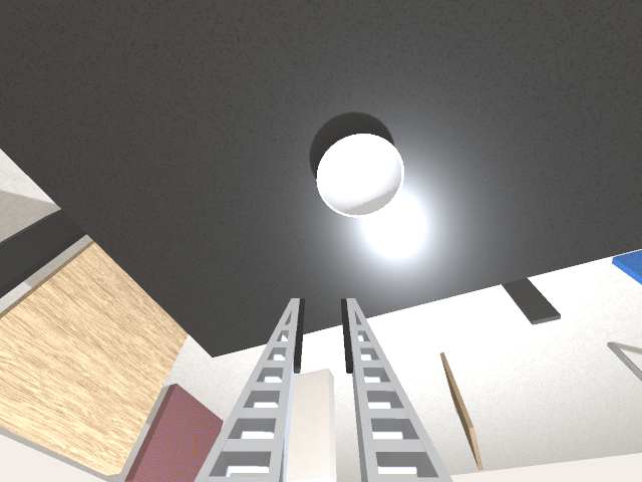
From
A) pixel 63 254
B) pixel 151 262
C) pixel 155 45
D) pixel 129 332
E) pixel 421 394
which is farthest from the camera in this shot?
pixel 421 394

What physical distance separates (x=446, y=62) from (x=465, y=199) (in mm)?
204

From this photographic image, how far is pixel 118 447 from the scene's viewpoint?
127.7cm

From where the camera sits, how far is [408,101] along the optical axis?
37.9 centimetres

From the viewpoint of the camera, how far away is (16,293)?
6.034ft

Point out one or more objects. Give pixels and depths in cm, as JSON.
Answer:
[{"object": "bowl", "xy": [360, 175], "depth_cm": 43.3}]

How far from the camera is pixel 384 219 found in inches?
18.88

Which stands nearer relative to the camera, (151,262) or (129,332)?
(151,262)

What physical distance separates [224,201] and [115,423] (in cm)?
146.7

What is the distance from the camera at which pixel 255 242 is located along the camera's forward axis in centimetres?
51.0

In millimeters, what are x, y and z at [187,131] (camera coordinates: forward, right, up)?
(404, -194, 159)

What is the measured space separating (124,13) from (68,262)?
1.45m

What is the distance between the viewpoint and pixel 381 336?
2.03 metres

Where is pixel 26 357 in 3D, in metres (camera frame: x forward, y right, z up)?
(1.076, -1.135, -0.451)

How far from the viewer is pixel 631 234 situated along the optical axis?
0.49 m

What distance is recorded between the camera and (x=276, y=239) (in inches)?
19.90

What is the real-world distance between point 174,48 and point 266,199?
22.6 cm

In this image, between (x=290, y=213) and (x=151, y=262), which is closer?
(x=290, y=213)
